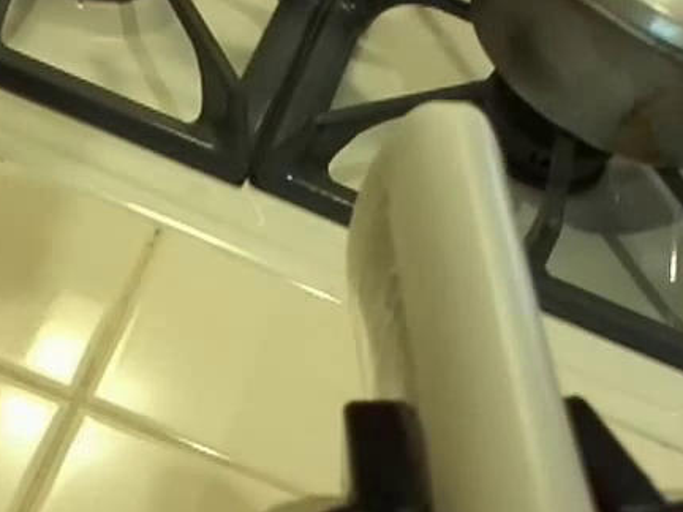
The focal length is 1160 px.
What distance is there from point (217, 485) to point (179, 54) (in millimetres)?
224

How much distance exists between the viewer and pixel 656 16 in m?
0.447

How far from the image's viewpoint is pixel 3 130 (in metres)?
0.417

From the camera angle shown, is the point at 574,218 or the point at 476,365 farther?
the point at 574,218

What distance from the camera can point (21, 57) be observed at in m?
0.440

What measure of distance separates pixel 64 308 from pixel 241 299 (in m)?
0.062

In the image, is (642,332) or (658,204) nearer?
(642,332)

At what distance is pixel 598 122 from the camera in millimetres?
483

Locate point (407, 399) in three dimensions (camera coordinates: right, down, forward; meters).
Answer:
(0.009, 0.020, 0.161)

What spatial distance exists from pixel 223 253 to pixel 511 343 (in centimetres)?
26.1

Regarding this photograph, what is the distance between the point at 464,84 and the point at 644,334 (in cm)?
13.8

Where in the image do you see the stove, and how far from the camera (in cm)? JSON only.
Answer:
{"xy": [271, 94], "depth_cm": 47.4}

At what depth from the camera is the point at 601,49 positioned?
1.506 ft

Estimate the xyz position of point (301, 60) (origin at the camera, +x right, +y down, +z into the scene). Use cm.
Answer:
(-1.8, -8.1, 49.2)

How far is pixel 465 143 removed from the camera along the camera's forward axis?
0.620 feet

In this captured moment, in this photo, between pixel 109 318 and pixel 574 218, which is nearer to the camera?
pixel 109 318

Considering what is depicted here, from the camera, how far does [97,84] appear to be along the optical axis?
47.0 cm

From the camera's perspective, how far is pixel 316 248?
1.416 ft
